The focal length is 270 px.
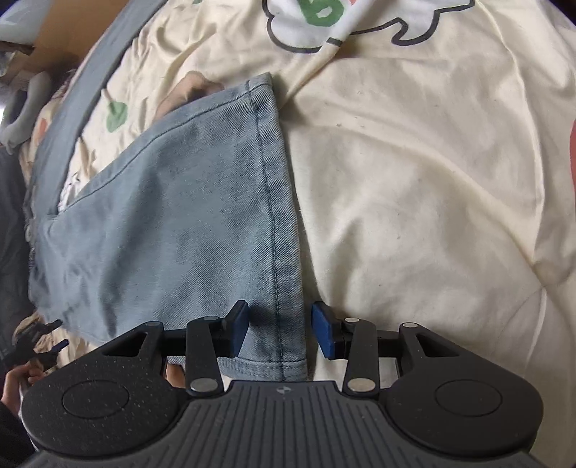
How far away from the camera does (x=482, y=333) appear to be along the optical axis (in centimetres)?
10.2

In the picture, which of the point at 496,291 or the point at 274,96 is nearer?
the point at 496,291

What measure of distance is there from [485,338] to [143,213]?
267 millimetres

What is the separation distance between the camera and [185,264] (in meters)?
0.20

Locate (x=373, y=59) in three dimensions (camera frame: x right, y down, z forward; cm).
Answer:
(5.0, -11.1, 12.4)

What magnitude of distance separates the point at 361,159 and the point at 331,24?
101 millimetres

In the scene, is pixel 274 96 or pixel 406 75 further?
pixel 274 96

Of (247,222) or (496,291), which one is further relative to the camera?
(247,222)

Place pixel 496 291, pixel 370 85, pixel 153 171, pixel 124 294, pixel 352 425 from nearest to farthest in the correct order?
pixel 352 425 → pixel 496 291 → pixel 370 85 → pixel 153 171 → pixel 124 294

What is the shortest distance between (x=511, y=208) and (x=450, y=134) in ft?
0.16

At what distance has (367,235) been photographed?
134 mm

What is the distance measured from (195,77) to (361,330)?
0.706 ft

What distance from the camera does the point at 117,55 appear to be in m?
0.29

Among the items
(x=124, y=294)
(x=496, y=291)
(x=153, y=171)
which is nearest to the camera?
(x=496, y=291)

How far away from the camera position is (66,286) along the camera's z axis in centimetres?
37.0

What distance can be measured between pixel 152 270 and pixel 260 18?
0.24m

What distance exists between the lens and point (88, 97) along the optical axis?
0.35 meters

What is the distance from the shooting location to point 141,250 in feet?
0.75

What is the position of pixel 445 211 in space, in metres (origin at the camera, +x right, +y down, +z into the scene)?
(0.077, -0.018, 0.115)

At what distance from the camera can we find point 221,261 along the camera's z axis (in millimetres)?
186

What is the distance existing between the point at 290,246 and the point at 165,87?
7.72 inches

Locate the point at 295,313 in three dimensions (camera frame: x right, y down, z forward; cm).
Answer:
(0.4, 3.9, 15.7)

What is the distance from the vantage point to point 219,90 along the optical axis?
18.3 cm
